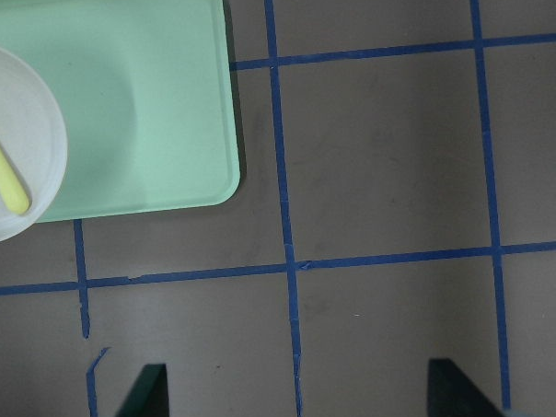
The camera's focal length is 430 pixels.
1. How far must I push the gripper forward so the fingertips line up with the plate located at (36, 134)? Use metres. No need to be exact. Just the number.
0.33
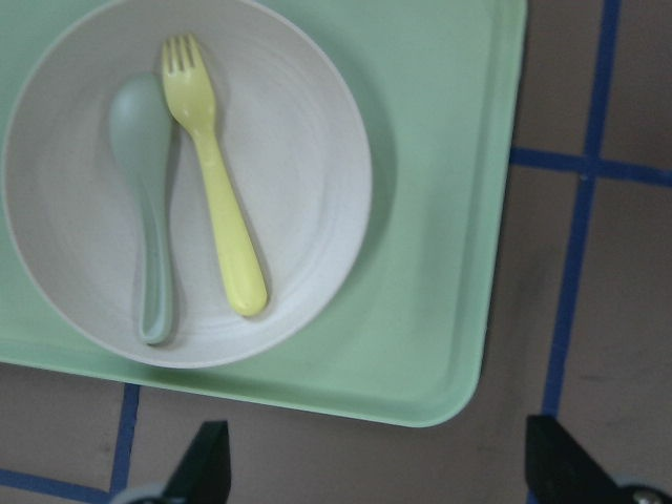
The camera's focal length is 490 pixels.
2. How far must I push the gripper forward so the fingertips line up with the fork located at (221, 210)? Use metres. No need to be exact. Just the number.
0.12
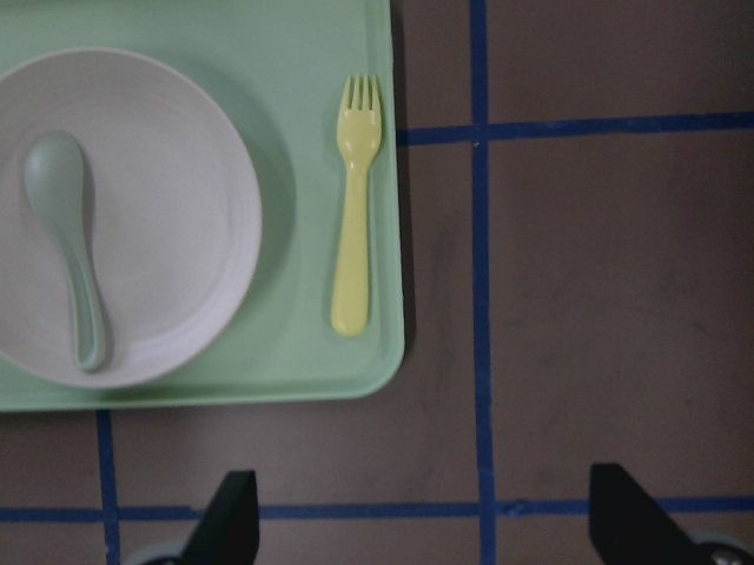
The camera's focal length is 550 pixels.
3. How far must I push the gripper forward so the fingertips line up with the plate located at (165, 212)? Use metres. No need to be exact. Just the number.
0.18
